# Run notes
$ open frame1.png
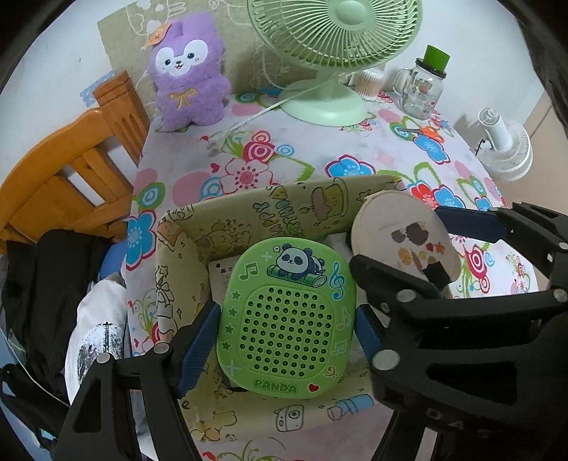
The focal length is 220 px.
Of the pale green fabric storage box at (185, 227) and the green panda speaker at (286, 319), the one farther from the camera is the pale green fabric storage box.
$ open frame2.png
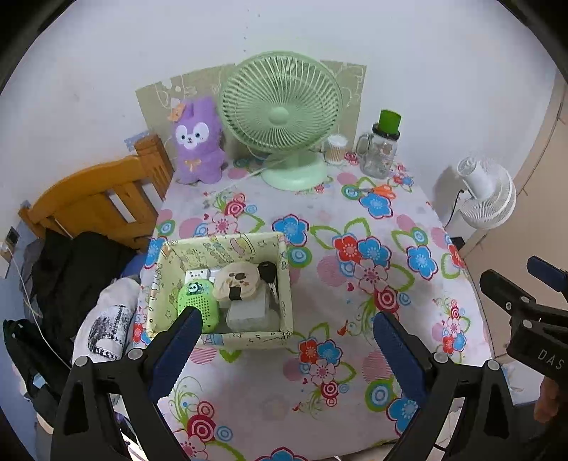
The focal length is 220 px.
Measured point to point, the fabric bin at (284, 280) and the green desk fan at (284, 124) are 25.4 centimetres apart.
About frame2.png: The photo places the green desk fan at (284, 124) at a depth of 32.5 centimetres.
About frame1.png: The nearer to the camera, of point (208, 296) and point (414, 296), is point (414, 296).
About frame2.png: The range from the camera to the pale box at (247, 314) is 27.5 centimetres.
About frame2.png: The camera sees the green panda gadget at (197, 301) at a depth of 31.6 centimetres.
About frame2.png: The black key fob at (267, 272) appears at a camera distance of 34.7 centimetres.
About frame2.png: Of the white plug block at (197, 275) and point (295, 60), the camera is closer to point (295, 60).
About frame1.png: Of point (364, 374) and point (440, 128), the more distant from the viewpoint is point (440, 128).
